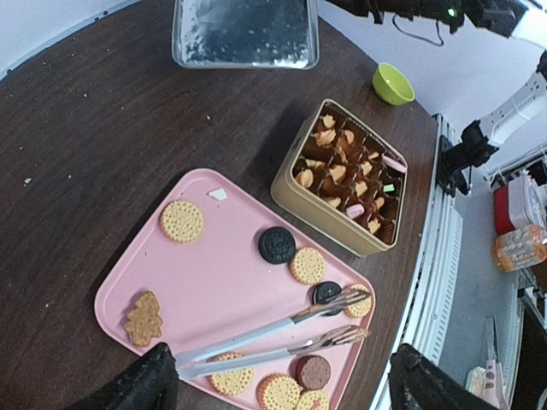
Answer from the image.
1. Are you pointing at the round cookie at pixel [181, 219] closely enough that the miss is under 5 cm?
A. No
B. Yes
A. No
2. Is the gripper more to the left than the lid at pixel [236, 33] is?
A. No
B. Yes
A. No
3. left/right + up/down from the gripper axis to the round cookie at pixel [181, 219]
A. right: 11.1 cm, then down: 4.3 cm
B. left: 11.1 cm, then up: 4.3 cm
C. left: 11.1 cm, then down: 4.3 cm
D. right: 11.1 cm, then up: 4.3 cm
C. left: 11.1 cm, then down: 4.3 cm
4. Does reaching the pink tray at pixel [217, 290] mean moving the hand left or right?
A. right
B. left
B. left
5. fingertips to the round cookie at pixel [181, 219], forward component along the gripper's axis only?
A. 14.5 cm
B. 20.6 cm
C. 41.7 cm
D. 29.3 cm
B. 20.6 cm
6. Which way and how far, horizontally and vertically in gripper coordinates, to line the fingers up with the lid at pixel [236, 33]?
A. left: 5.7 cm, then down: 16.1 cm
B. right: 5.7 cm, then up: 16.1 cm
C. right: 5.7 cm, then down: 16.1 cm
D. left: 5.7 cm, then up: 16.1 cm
D. left: 5.7 cm, then up: 16.1 cm
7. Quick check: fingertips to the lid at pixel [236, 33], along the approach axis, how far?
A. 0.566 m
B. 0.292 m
B. 0.292 m
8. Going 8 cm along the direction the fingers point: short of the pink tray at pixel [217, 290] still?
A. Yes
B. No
A. Yes
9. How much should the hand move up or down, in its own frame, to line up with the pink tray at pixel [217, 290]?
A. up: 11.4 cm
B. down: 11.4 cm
B. down: 11.4 cm
